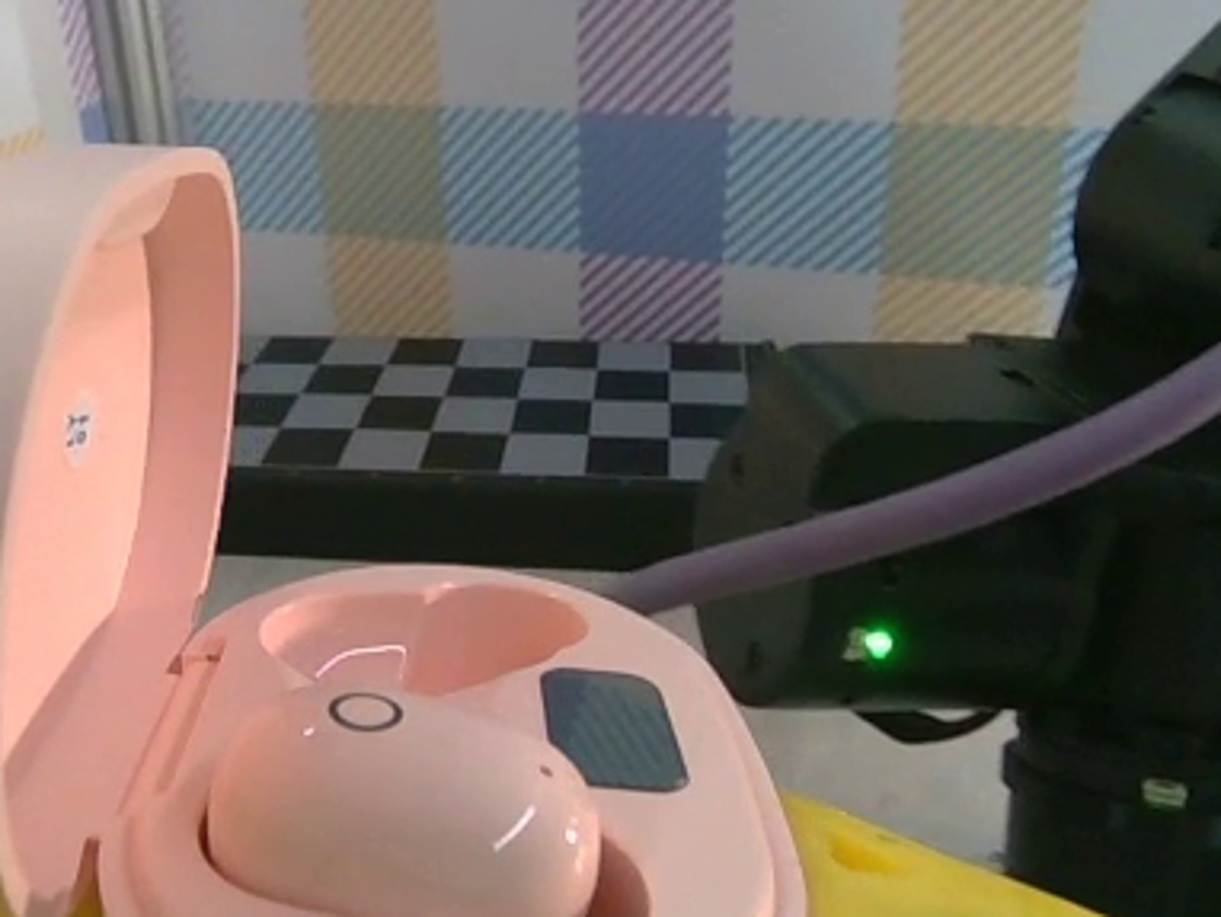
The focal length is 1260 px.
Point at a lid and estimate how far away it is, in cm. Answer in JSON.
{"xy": [11, 321], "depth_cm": 5.6}
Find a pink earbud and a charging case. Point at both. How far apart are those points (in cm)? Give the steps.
Pink earbud: pixel (394, 809), depth ≈ 6.3 cm
Charging case: pixel (27, 698), depth ≈ 8.1 cm
Difference in the image plane ≈ 2.4 cm
Depth difference = 8.1 - 6.3 = 1.8 cm
Distance = sqrt(difference in the image plane^2 + depth difference^2) = sqrt(2.4^2 + 1.8^2) = 3.0 cm
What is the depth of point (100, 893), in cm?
7.0
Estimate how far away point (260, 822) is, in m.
0.06
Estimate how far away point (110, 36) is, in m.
0.80
